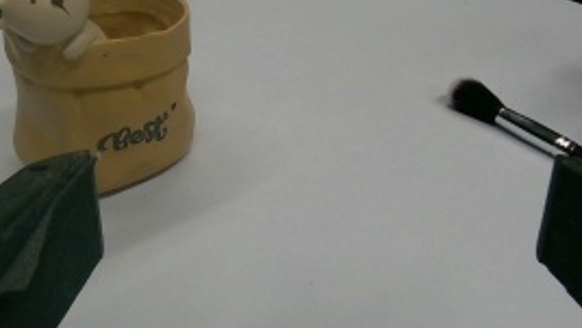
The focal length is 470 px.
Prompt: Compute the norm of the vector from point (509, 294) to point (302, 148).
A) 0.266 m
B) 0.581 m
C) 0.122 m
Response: C

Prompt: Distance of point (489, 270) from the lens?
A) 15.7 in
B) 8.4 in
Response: B

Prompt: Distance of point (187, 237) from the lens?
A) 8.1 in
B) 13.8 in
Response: A

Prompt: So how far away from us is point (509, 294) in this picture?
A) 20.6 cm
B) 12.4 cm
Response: A

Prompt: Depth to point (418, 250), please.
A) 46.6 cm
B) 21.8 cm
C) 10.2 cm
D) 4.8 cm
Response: B

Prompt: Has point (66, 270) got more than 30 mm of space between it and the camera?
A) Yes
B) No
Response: A

